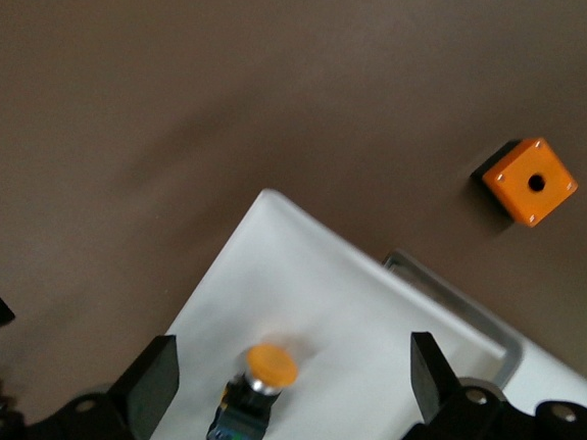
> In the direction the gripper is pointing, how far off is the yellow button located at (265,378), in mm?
Ignoring sideways offset, the yellow button located at (265,378) is ahead of the fingertips along the gripper's axis by 117 millimetres.
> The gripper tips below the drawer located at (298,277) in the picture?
Yes.
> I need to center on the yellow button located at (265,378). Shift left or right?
Aligning the TCP with the yellow button located at (265,378) requires a shift to the left.
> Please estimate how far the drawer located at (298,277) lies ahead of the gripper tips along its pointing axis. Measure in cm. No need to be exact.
Ignoring sideways offset, the drawer located at (298,277) is ahead of the fingertips along the gripper's axis by 12 centimetres.
